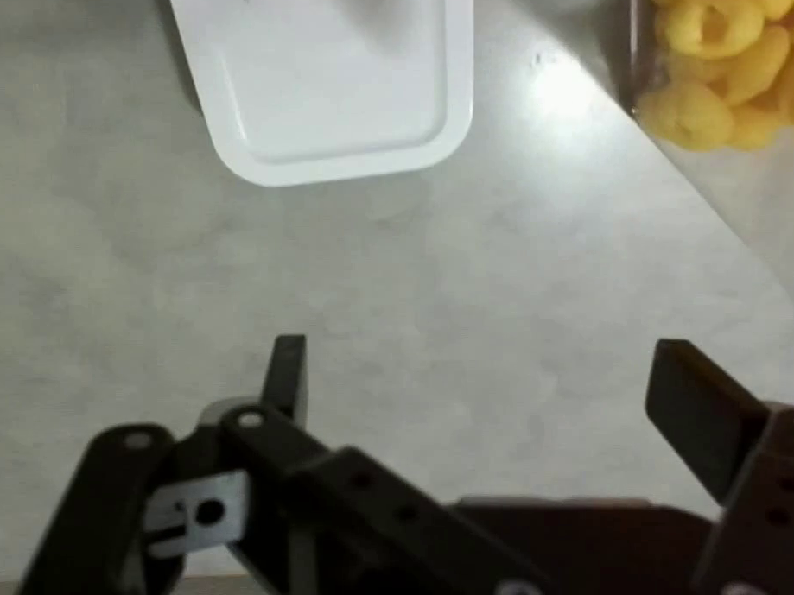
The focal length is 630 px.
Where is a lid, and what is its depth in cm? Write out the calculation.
Location: (348, 86)
Edge pixels: (192, 80), (473, 80)
Size in pixels = 473 - 192 = 281 px
Actual size ≈ 12.2 cm
Distance = focal length * actual size / size in pixels = 630 * 12.2 / 281 = 27.4 cm
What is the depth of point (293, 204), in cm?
31.4
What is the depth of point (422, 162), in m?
0.30
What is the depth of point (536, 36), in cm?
26.7
